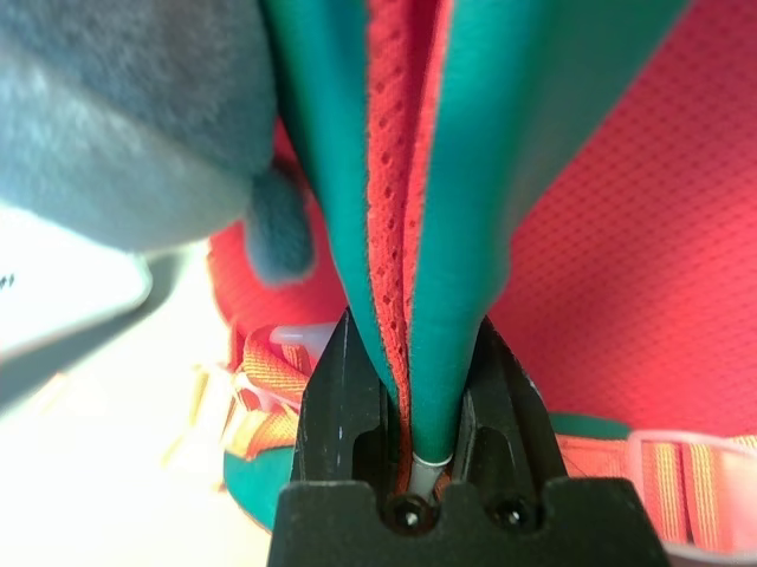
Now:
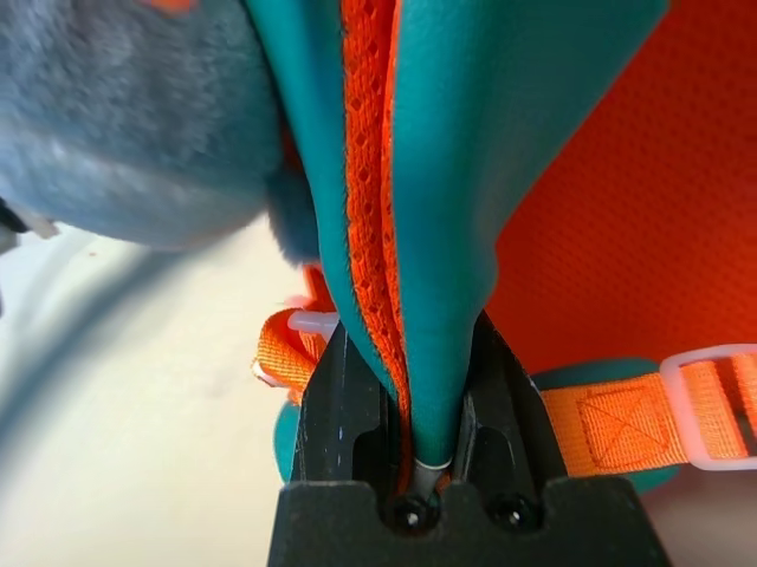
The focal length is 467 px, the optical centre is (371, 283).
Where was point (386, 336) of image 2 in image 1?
moved
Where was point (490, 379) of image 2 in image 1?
on the gripper
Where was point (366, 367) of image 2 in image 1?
on the gripper
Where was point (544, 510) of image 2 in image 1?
on the gripper
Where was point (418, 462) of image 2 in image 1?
moved
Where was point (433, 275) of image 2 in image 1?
moved
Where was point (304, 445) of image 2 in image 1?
on the gripper
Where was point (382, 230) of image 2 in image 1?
moved
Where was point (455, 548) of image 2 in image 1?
on the gripper
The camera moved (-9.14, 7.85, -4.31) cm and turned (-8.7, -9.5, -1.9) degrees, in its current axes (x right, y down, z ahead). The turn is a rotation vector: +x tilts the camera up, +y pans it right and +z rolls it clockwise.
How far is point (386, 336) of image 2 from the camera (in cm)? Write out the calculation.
Same point in image 1: it moved, so can't triangulate
Depth ≈ 7.8 cm
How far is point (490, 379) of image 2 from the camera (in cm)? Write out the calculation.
Same point in image 1: it moves with the camera, so can't triangulate
Depth ≈ 8.6 cm
